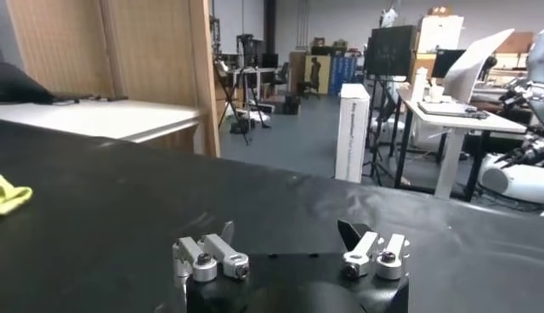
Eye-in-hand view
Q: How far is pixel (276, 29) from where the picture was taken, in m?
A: 6.4
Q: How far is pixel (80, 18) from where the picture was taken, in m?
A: 2.0
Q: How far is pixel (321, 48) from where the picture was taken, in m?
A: 6.2
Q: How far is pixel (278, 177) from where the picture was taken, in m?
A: 0.6
